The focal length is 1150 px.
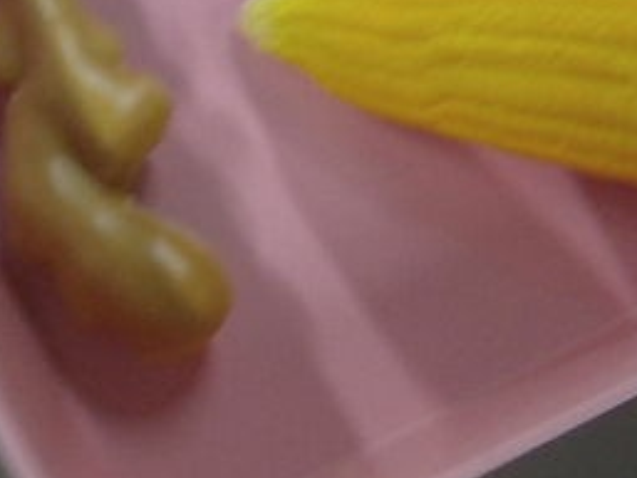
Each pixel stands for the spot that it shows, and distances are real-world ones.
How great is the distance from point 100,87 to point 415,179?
0.322 ft

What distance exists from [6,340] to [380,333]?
11.2cm

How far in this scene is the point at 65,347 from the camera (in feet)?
1.08

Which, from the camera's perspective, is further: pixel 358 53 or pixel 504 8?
pixel 358 53

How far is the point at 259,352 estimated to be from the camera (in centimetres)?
33.6

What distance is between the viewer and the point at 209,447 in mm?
328

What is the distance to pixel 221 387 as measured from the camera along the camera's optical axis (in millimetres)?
332

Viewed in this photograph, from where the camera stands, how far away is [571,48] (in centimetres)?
29.2

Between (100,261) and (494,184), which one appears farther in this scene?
(494,184)

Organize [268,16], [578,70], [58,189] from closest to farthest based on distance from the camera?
[578,70], [58,189], [268,16]

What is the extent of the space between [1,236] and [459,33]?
0.14 m

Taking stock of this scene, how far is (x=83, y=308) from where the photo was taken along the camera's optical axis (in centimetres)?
31.7

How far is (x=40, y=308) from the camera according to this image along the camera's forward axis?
13.03 inches

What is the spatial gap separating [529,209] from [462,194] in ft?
0.07

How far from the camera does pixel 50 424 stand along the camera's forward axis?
0.28 m

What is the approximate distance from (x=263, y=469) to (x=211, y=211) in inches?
3.05

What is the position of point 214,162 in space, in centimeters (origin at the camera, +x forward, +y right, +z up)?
(34.6, -3.1, 2.3)

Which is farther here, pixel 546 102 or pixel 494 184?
pixel 494 184

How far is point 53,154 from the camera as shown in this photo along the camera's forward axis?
316 millimetres

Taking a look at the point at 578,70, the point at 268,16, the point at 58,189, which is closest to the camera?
the point at 578,70

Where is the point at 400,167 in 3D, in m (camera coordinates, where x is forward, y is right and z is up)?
(0.352, 0.024, 0.021)

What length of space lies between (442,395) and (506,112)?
8.6cm

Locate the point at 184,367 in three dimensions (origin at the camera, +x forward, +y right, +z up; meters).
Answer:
(0.332, -0.039, -0.037)
